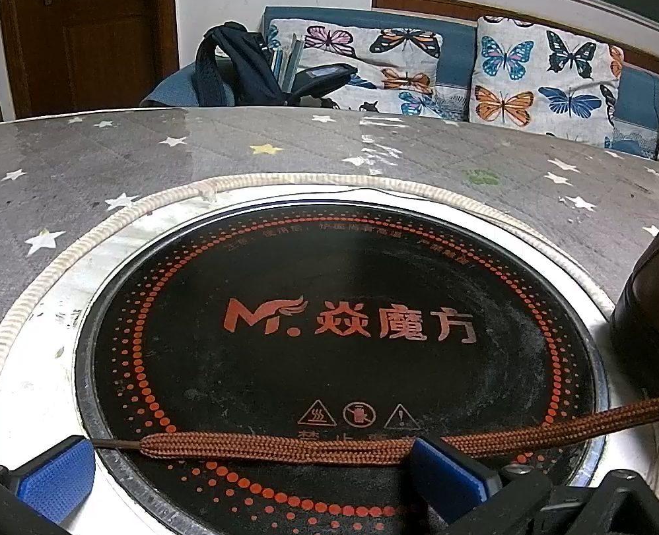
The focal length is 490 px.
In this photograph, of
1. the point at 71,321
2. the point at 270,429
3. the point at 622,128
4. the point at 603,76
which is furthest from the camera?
the point at 622,128

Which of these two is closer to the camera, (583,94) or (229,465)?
(229,465)

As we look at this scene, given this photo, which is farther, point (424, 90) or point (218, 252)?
point (424, 90)

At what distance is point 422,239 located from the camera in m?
0.283

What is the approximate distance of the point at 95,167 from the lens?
1.139 ft

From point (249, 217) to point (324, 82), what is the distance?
39.08 inches

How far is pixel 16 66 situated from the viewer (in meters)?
1.808

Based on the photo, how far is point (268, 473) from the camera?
0.481 ft

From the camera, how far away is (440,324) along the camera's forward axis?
219mm

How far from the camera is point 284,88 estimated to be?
1.166 meters

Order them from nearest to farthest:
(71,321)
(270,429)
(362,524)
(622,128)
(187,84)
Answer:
(362,524) → (270,429) → (71,321) → (187,84) → (622,128)

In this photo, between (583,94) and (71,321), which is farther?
(583,94)

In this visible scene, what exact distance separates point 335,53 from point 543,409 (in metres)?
1.618

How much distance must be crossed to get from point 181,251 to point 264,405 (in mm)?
116

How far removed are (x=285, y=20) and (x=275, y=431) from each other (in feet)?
5.748

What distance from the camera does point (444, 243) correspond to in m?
0.281

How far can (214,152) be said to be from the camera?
0.374m

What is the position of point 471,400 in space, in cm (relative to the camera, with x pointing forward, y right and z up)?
(18.1, 5.7, -5.0)

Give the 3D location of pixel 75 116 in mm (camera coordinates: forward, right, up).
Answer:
(481, -276, 178)

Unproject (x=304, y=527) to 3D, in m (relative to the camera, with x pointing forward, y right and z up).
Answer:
(0.131, -0.005, -0.077)

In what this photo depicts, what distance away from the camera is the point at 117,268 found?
0.236 metres

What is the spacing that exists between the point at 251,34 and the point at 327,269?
1.160 metres

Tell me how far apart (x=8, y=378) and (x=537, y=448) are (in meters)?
0.208
